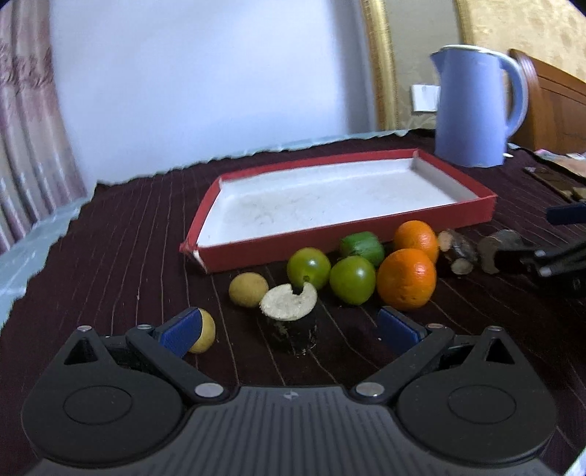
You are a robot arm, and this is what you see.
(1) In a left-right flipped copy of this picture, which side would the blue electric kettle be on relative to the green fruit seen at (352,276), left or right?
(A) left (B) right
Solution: A
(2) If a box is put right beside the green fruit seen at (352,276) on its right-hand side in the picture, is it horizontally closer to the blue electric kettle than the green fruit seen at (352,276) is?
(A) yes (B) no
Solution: A
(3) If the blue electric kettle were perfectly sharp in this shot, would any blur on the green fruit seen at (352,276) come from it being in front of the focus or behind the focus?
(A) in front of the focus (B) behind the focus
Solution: A
